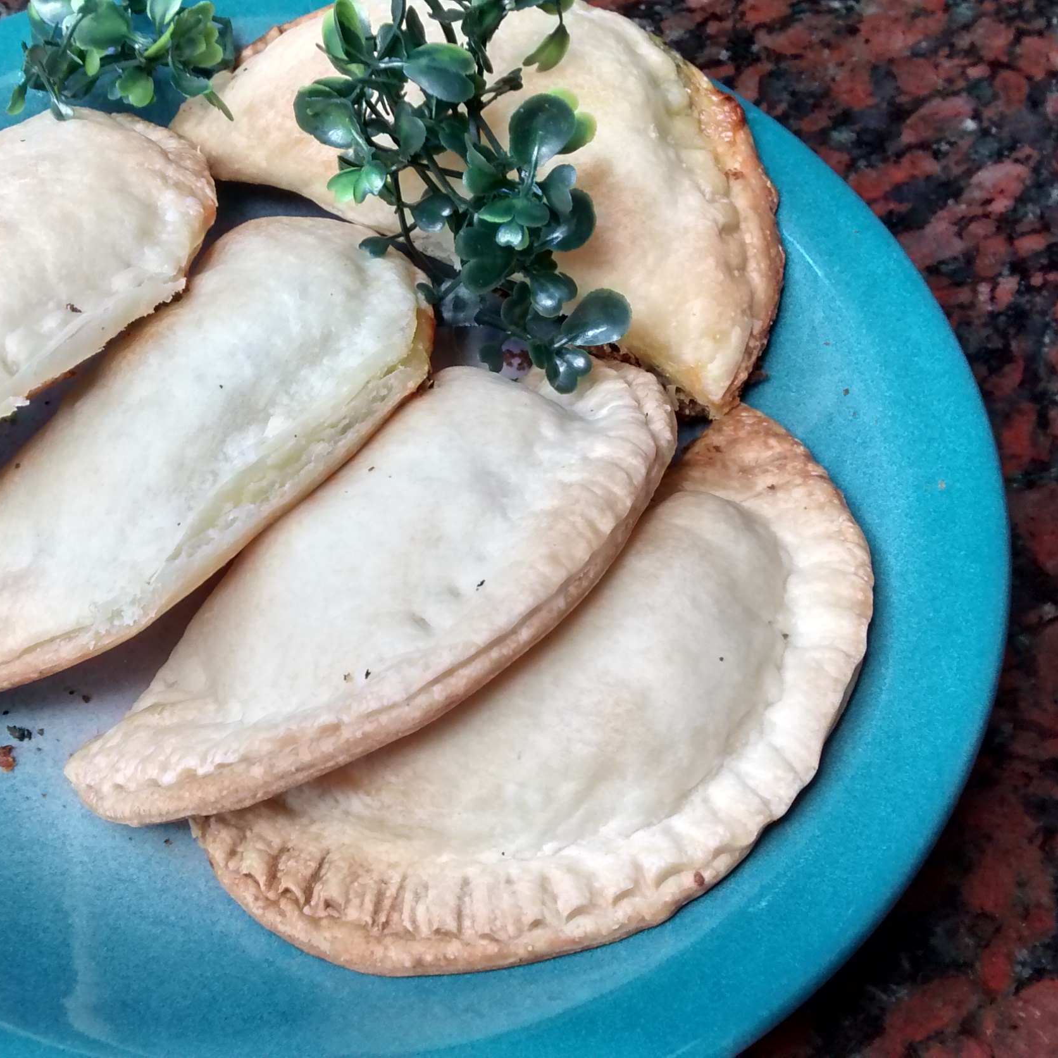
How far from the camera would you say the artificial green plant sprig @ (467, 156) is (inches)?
It's 11.6 in away.
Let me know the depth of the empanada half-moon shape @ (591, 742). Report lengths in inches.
The depth is 11.2 in.
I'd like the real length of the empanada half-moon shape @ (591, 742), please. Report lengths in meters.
About 0.120 m, I think.
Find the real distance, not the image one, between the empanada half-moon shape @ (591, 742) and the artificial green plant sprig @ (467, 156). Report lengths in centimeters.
It's about 10.5 cm.
